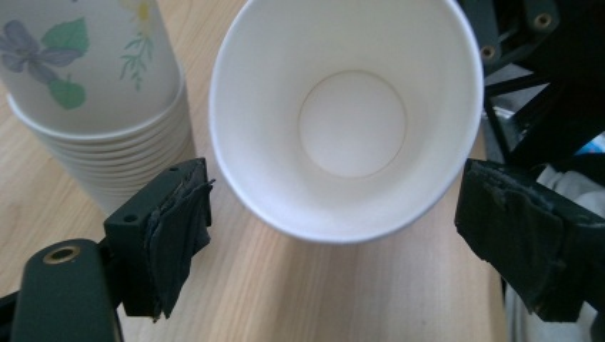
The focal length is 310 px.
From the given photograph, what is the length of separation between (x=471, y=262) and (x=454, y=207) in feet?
0.159

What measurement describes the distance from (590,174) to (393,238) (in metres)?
0.267

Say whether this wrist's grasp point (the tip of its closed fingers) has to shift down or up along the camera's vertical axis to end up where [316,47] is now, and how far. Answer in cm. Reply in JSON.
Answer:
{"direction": "up", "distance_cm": 4.7}

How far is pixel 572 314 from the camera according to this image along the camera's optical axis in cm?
6.3

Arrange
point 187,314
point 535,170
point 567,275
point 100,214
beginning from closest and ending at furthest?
1. point 567,275
2. point 187,314
3. point 100,214
4. point 535,170

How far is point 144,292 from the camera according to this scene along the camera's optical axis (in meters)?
0.068

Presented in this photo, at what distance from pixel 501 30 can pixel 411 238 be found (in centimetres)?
16.7

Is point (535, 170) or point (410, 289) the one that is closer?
point (410, 289)

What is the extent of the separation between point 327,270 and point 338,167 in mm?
112

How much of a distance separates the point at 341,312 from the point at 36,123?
0.195 m

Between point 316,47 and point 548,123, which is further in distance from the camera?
point 548,123

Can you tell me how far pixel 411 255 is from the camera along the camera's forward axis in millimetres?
238

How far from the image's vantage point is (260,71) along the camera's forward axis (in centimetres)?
11.4

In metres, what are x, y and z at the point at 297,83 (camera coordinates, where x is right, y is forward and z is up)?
(-0.002, 0.122, 0.035)

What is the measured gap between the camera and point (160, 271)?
7.0cm

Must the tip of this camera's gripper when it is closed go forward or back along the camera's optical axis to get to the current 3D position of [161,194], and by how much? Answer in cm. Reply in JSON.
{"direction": "back", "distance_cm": 3.7}

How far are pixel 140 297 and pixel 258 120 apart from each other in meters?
0.072

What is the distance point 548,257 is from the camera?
6.1cm

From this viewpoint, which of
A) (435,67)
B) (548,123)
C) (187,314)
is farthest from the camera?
(548,123)

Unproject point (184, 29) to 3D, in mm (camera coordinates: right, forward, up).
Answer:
(-124, 323, 149)

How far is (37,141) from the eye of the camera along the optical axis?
9.06 inches

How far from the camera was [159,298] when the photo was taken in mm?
70

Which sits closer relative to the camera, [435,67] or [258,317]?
[435,67]

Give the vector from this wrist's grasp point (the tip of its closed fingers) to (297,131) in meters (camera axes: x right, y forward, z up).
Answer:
(-0.012, 0.020, 0.019)

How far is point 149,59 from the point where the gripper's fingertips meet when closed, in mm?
86

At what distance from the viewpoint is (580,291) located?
0.061 m

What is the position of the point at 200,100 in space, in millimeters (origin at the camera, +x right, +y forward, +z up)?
(-92, 278, 64)
